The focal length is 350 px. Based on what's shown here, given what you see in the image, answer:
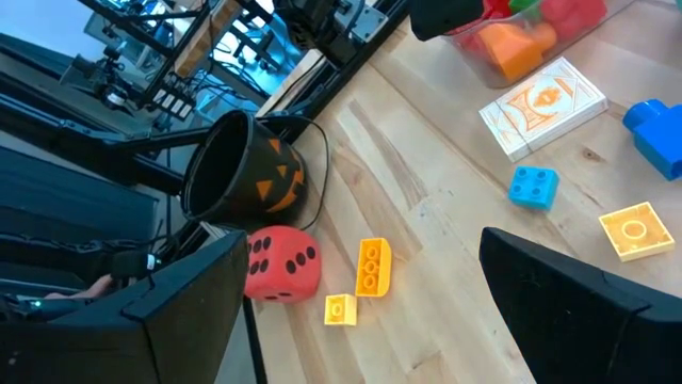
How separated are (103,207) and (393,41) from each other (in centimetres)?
335.8

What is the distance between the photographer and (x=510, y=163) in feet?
1.141

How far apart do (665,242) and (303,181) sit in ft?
1.311

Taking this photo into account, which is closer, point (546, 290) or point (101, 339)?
point (101, 339)

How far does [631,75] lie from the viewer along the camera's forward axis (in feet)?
1.002

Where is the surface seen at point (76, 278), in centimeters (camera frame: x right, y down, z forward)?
(-51.5, 17.6, 67.3)

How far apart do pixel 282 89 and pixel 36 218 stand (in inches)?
114.22

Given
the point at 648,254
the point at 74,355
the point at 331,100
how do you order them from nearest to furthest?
the point at 74,355
the point at 648,254
the point at 331,100

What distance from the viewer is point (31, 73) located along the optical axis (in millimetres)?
3330

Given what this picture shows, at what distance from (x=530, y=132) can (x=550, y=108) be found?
29 millimetres

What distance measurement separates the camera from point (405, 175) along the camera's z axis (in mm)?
432

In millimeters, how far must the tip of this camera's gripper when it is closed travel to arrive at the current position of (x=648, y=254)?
253

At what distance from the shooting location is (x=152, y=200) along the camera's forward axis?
139.35 inches

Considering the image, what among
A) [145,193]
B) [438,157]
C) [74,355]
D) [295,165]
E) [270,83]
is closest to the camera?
[74,355]

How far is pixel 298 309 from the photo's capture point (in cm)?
46.3

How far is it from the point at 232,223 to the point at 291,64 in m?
2.386

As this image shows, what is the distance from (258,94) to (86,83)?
72.2cm

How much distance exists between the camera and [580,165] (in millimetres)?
305

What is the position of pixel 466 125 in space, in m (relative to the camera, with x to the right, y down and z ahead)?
(0.147, -0.074, 0.400)

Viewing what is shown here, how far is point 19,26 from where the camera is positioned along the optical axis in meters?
3.238

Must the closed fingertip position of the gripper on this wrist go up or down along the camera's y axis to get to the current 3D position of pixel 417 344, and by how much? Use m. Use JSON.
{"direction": "down", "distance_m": 0.134}

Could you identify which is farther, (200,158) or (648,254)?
(200,158)

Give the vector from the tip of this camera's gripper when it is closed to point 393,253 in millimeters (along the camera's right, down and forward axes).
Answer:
(52, 55, 289)

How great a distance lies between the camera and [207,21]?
4.716 ft

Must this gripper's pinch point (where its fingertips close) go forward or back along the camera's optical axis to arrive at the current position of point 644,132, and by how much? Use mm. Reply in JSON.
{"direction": "forward", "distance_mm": 147}

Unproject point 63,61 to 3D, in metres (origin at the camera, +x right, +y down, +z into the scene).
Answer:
(-2.775, -1.284, 3.454)
